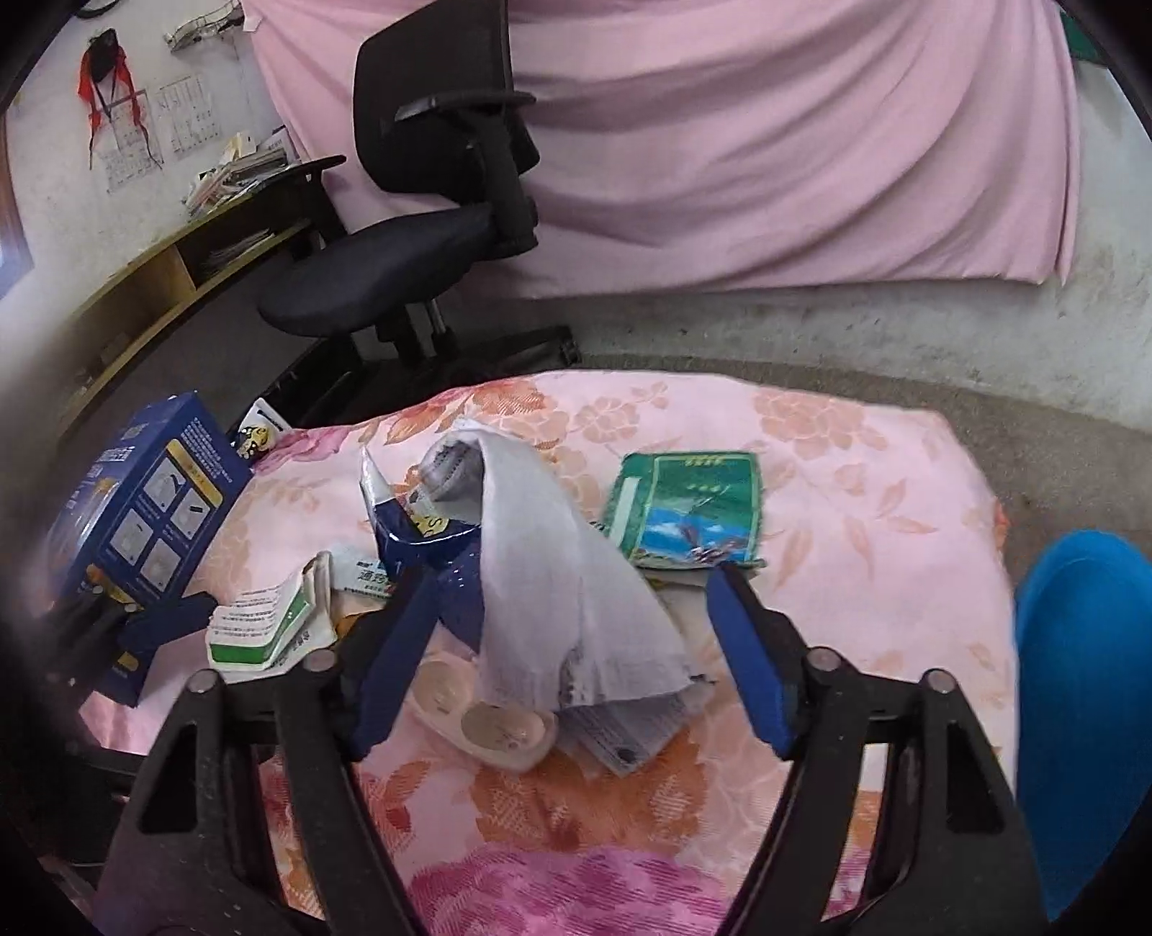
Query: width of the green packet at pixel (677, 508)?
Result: 6.9 centimeters
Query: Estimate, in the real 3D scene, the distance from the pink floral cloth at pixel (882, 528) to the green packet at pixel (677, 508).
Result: 9.6 centimeters
